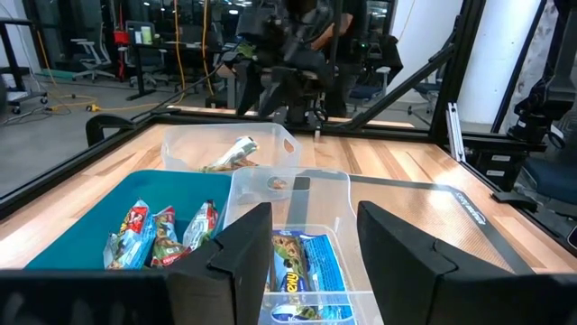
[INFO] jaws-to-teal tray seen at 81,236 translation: left: 20.3 cm; down: 9.7 cm; forward: 13.1 cm
